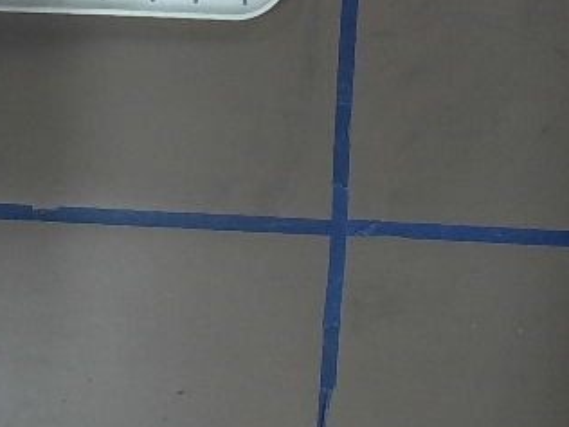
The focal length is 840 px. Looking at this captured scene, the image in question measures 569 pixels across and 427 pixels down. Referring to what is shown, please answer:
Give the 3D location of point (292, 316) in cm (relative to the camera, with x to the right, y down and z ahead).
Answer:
(0.5, 6.4, 52.4)

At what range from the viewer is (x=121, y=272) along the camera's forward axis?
0.518m

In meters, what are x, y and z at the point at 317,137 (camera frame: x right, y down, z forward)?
(0.020, -0.047, 0.516)

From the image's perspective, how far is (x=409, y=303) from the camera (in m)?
0.525

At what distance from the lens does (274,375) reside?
0.527m

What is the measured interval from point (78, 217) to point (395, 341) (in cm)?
21.2

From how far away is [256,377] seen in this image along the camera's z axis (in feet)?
1.727

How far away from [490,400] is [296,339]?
129mm

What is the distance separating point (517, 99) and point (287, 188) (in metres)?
0.151

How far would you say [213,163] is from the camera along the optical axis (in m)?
0.515

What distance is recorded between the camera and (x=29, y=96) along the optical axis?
0.509m

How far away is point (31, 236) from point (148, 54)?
133 mm

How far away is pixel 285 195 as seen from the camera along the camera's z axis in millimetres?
518

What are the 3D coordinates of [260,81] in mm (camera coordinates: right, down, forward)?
(-15, -80, 513)

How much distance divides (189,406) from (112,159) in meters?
0.162

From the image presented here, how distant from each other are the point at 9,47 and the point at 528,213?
0.334m

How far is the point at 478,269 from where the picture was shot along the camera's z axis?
20.63 inches

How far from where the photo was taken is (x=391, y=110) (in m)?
0.516
